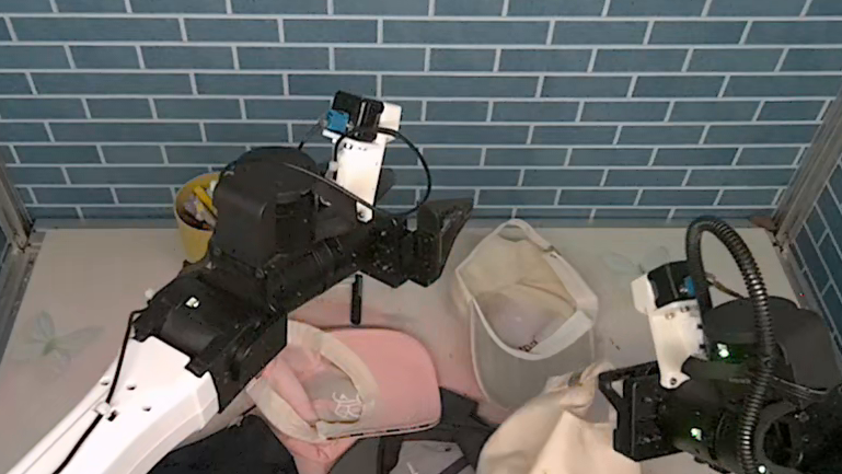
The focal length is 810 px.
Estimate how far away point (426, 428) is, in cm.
94.1
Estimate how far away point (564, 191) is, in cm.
122.9
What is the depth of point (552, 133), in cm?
113.5
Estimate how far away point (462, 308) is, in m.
1.027
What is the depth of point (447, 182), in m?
1.208
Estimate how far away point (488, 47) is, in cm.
103.7
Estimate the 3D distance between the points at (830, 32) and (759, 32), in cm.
9.0
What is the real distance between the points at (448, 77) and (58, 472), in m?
0.770
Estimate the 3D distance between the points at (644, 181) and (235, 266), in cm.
84.6
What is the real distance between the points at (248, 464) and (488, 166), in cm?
56.8
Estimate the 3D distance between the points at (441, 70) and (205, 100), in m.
0.323
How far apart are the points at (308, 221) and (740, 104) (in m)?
0.816
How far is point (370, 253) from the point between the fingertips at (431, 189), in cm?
10.7
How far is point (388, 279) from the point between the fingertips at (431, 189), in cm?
10.9
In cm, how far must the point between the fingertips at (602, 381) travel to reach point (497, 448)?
13.0
